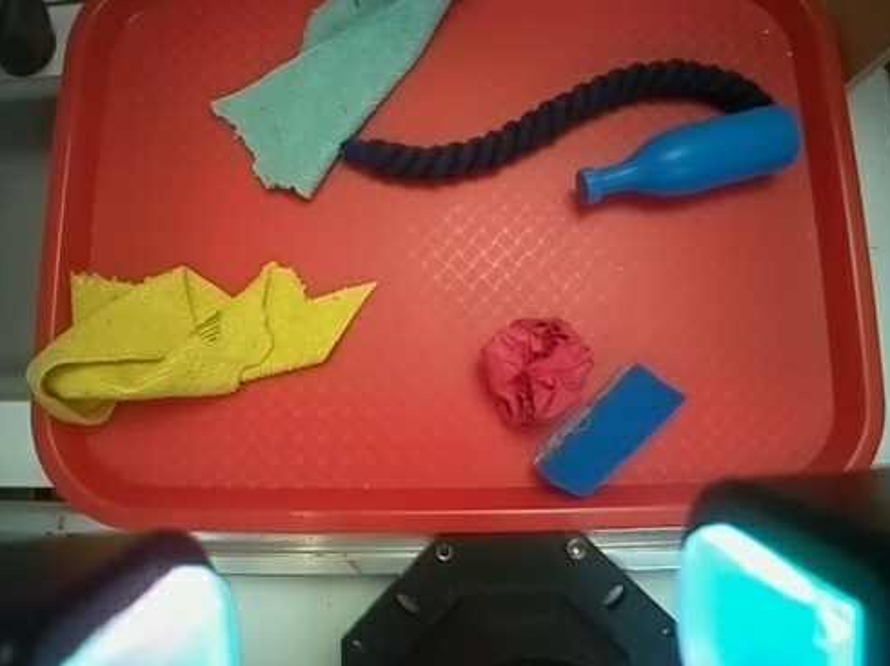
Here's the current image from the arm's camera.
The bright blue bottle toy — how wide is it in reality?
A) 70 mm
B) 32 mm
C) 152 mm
B)
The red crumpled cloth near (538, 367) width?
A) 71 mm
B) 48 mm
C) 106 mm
B)
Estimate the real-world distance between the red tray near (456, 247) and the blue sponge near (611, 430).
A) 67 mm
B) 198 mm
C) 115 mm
C)
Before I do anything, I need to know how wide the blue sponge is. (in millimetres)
31 mm
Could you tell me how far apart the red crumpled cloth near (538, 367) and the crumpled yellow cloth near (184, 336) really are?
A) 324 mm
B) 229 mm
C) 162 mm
C)
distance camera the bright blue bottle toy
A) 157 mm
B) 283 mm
B)
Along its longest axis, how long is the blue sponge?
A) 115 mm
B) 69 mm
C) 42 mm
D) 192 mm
B)
